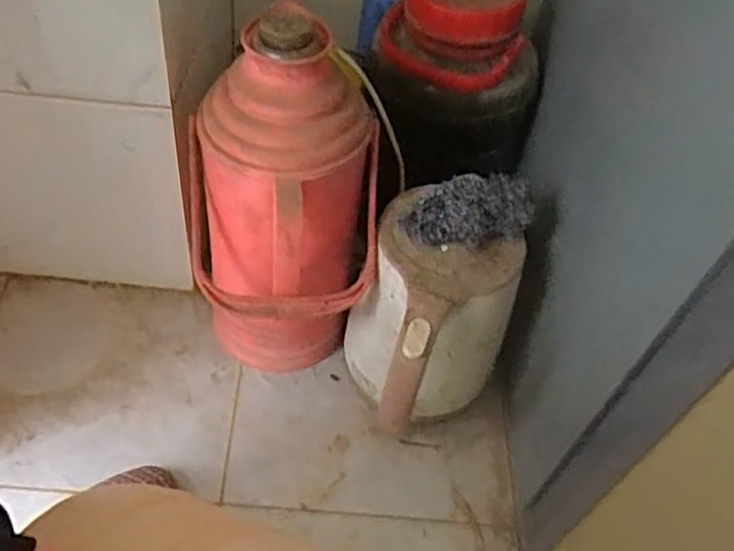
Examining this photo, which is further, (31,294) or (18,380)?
(31,294)

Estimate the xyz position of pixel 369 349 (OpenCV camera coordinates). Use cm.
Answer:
(0.3, 7.8, 74.2)

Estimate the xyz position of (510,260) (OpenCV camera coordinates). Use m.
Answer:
(0.133, -0.014, 0.665)

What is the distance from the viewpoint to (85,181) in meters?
0.752

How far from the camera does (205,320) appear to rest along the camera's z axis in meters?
0.851

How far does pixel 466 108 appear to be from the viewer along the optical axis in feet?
2.537

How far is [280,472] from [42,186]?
1.344ft

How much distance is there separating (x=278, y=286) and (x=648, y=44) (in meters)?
0.467

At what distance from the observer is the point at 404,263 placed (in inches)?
25.67

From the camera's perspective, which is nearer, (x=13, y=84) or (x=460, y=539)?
(x=13, y=84)

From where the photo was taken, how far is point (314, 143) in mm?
589

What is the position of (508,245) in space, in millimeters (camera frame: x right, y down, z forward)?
(131, -28, 663)

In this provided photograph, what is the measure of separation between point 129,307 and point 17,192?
0.188 meters

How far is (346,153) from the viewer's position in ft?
2.006

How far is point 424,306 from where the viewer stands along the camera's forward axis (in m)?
0.619

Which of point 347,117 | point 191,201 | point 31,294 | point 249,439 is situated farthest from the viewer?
point 31,294

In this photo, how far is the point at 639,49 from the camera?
2.505 feet

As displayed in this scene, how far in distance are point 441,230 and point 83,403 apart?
0.440 metres

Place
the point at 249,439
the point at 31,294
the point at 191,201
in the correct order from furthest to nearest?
1. the point at 31,294
2. the point at 249,439
3. the point at 191,201

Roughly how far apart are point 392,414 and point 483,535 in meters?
0.180

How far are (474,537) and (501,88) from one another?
0.469 metres

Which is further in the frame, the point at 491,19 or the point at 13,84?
the point at 491,19

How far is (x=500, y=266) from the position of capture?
663 millimetres
